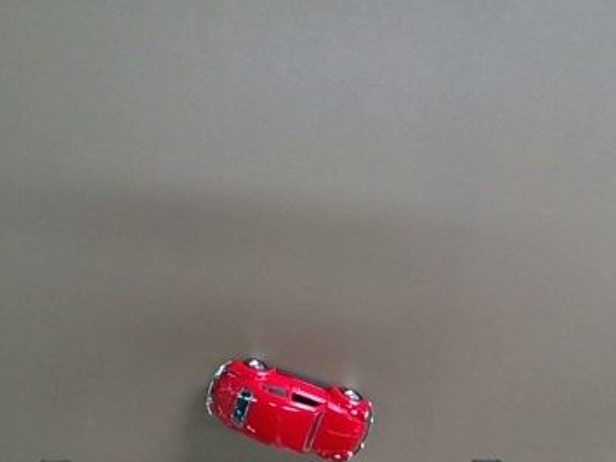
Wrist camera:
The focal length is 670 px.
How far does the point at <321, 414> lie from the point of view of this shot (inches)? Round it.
approximately 17 inches
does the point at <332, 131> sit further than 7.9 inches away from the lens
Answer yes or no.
yes
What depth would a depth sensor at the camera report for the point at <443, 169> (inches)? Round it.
approximately 17 inches
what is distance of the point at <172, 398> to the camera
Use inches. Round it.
approximately 18 inches
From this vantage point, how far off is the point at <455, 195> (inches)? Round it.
approximately 18 inches
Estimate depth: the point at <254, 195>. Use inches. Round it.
approximately 17 inches
